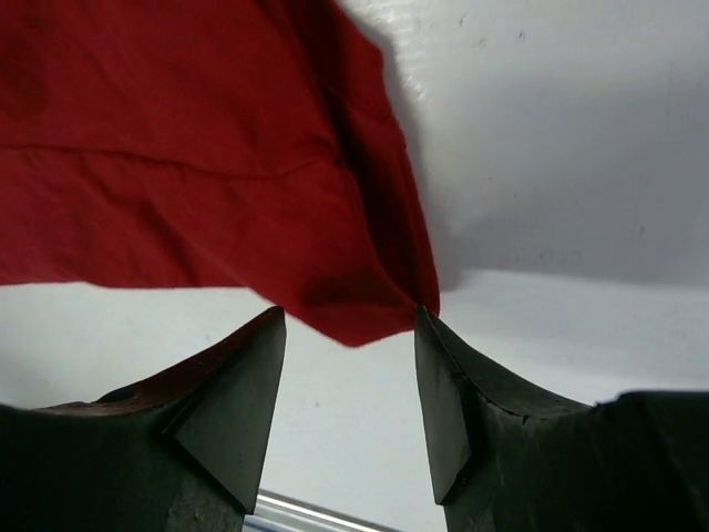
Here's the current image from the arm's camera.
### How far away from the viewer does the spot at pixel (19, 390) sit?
46.4 cm from the camera.

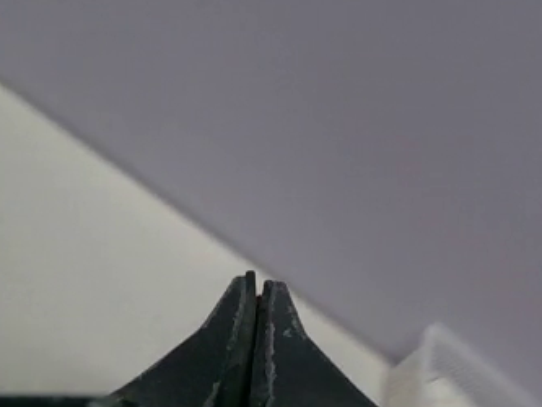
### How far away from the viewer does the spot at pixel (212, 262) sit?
76.8 cm from the camera.

